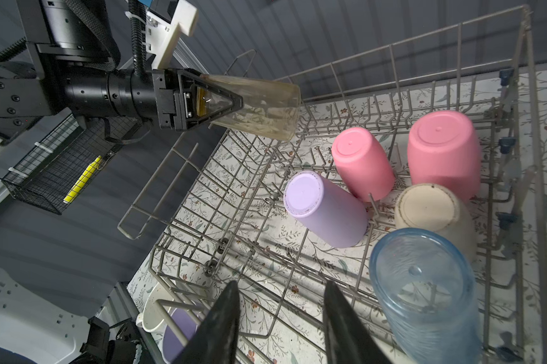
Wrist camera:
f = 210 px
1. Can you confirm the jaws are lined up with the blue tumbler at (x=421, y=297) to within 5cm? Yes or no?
no
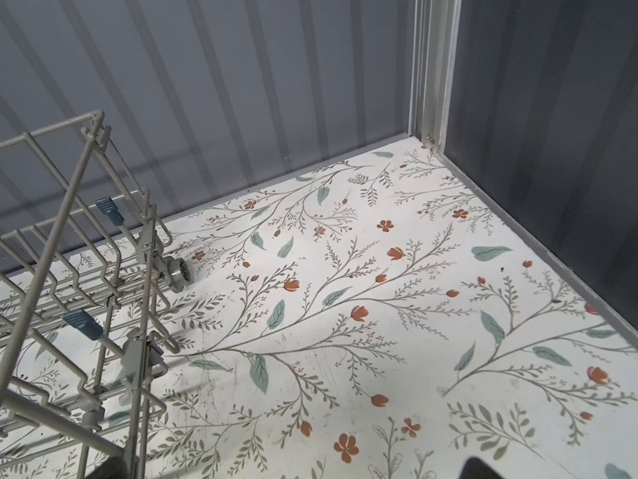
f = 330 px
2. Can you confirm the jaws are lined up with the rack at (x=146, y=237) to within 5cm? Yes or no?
no
